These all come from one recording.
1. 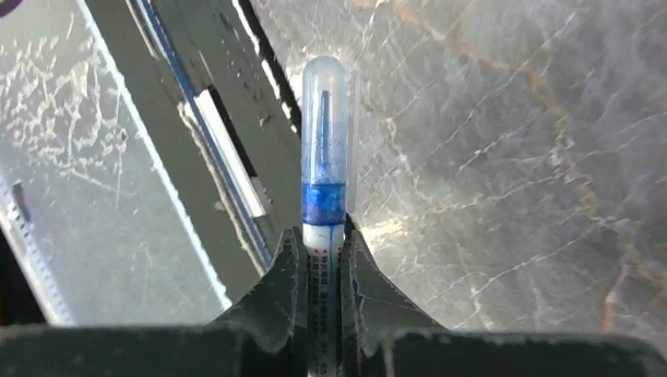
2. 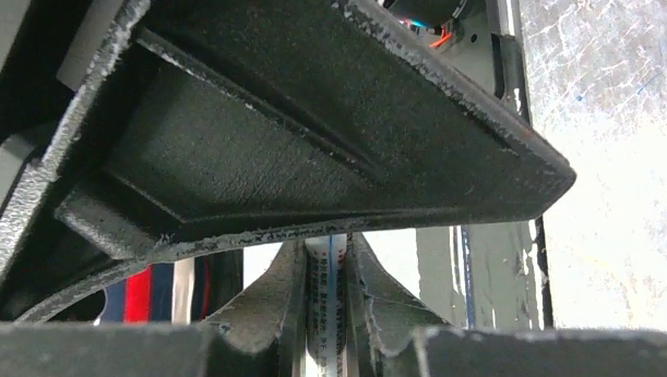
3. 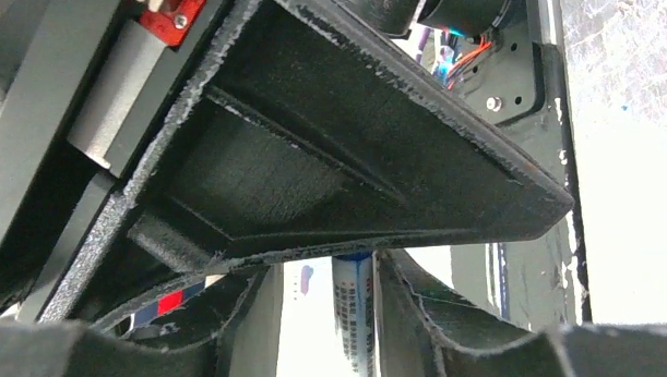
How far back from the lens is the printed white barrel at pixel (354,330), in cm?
Close to 12.2cm.
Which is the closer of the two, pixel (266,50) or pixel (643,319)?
Pixel (266,50) sits closer.
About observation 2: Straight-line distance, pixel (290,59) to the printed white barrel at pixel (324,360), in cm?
It comes to 7.7cm.
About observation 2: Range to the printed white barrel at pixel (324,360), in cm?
About 11.8cm from the camera.
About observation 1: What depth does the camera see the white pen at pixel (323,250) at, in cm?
Its depth is about 11.9cm.
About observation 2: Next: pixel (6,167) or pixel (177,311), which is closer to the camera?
Closer: pixel (6,167)
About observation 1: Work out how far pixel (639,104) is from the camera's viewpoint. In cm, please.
About 12.1cm from the camera.
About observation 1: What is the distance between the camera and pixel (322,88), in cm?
Depth: 11.3cm.
